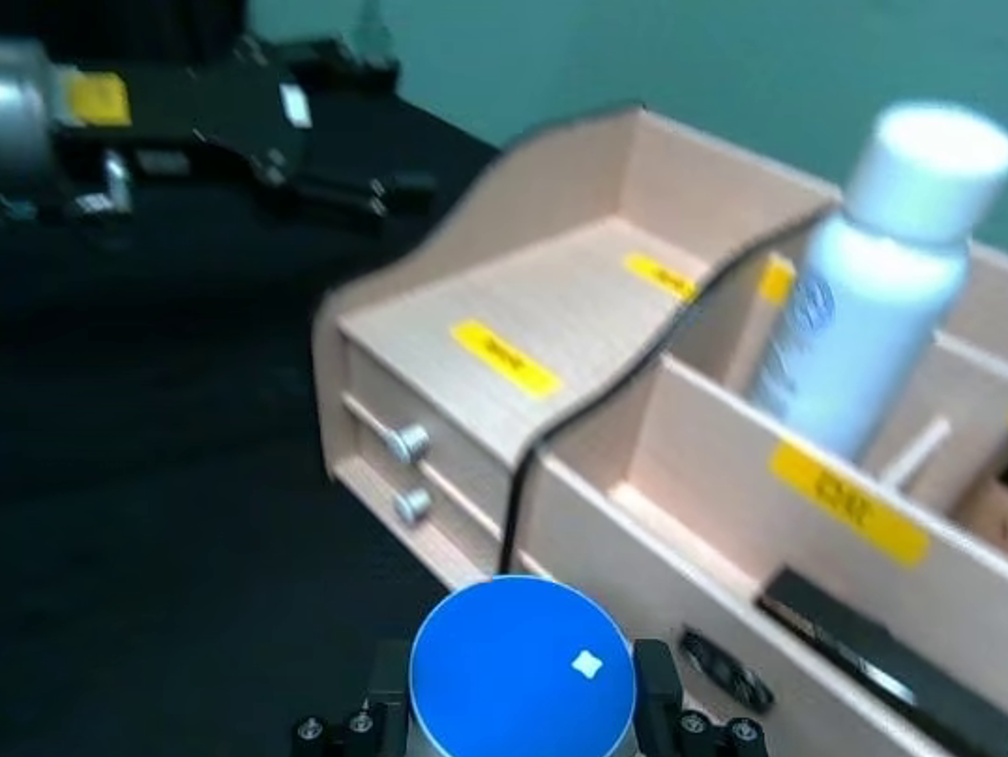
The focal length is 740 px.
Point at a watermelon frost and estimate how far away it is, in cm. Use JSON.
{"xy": [521, 692], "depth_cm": 15.1}
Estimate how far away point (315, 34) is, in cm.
82.1
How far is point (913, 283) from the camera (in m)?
0.199
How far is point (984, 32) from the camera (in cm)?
37.2
